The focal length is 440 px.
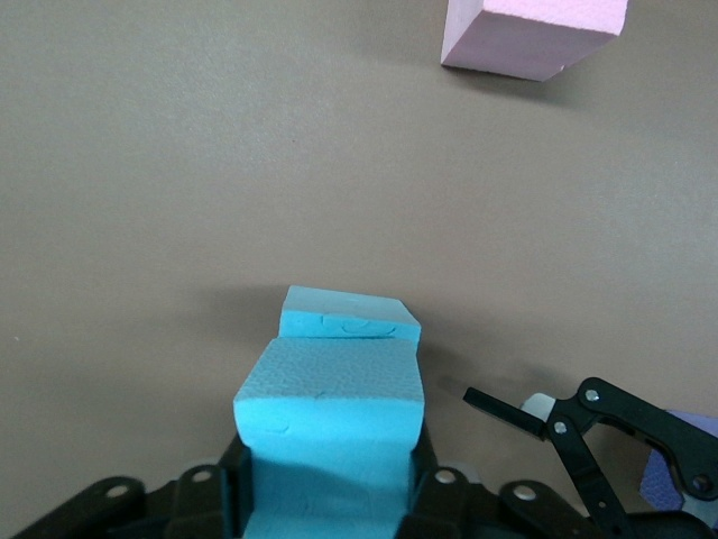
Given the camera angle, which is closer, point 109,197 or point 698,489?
point 698,489

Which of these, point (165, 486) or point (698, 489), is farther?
point (698, 489)

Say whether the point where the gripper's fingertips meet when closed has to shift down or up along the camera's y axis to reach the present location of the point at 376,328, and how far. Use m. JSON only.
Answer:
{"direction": "up", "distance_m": 0.039}

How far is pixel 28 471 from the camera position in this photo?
9.65 inches

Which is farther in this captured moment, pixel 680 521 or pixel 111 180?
pixel 111 180

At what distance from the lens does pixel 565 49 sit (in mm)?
193

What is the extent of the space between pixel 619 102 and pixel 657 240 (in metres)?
0.084

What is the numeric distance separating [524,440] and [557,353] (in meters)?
0.059

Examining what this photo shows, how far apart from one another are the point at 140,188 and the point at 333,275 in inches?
4.39

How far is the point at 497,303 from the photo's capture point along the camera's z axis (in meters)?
0.253

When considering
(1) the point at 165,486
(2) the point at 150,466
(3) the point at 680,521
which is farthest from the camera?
(2) the point at 150,466

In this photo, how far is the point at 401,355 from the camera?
16.7cm

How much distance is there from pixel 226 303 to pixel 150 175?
0.255 feet

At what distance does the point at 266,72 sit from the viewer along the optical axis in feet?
0.732

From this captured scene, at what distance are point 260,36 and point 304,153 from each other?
62 mm

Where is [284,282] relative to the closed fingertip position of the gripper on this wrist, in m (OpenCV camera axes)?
(-0.033, -0.058, 0.077)

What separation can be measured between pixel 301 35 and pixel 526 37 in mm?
110

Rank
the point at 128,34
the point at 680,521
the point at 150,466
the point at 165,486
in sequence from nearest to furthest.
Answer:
the point at 165,486 → the point at 680,521 → the point at 128,34 → the point at 150,466

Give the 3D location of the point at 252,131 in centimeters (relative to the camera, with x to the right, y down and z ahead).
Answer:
(-5.7, -7.5, 22.7)

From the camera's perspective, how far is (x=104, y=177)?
0.224 metres

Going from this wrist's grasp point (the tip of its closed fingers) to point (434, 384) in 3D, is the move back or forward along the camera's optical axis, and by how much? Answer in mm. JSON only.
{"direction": "forward", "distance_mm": 94}

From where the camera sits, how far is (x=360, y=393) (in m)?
0.132

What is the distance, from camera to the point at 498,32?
18.5 cm

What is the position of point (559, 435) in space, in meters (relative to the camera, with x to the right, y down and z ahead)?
(0.082, 0.067, 0.181)

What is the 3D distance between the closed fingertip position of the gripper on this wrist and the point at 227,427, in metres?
0.114

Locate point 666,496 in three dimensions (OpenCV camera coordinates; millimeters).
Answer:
(172, 125, 243)

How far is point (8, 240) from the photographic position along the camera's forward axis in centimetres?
22.5
